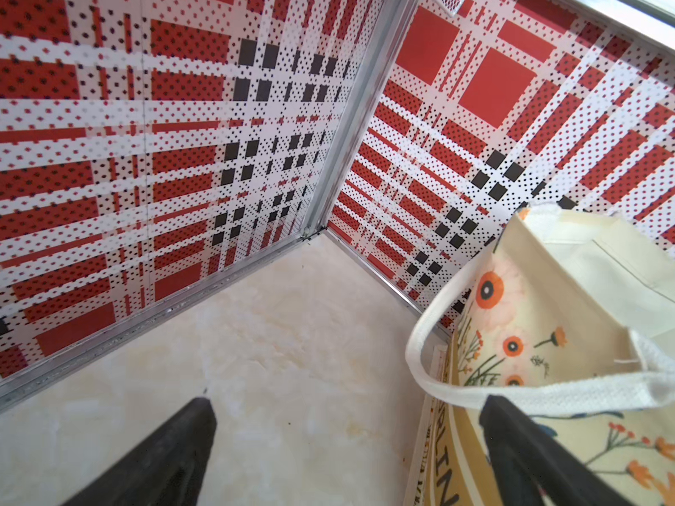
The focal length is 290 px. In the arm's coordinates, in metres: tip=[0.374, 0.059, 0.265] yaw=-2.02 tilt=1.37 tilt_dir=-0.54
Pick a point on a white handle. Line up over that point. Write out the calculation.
White handle: pixel (654, 387)
Spot straight below the gripper: below the image
Error right in the image ≈ 0.129 m
Error up in the image ≈ 0.018 m
Image right, in the arm's axes = (cos(yaw), sin(yaw)) = (cos(-2.02), sin(-2.02)) = (-0.434, -0.901)
Image up, in the arm's axes = (-sin(yaw), cos(yaw)) = (0.901, -0.434)
Move = error right × image right + error up × image up = 0.129 × (-0.434, -0.901) + 0.018 × (0.901, -0.434) = (-0.040, -0.124) m
Goal = tip + move = (0.374, 0.059) + (-0.040, -0.124) = (0.334, -0.065) m
Distance to move = √((-0.040)² + (-0.124)²) = 0.130 m
Already lined up (within 0.02 m)? 0.130 ≥ 0.02, so no
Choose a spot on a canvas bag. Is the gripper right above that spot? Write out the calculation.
Canvas bag: pixel (547, 322)
Spot straight below the gripper: below the image
Error right in the image ≈ 0.137 m
Error up in the image ≈ 0.073 m
Image right, in the arm's axes = (cos(yaw), sin(yaw)) = (cos(-2.02), sin(-2.02)) = (-0.434, -0.901)
Image up, in the arm's axes = (-sin(yaw), cos(yaw)) = (0.901, -0.434)
Move = error right × image right + error up × image up = 0.137 × (-0.434, -0.901) + 0.073 × (0.901, -0.434) = (0.006, -0.155) m
Goal = tip + move = (0.374, 0.059) + (0.006, -0.155) = (0.380, -0.096) m
Distance to move = √(0.006² + (-0.155)²) = 0.155 m
Lined up (within 0.02 m)? 0.155 ≥ 0.02, so no
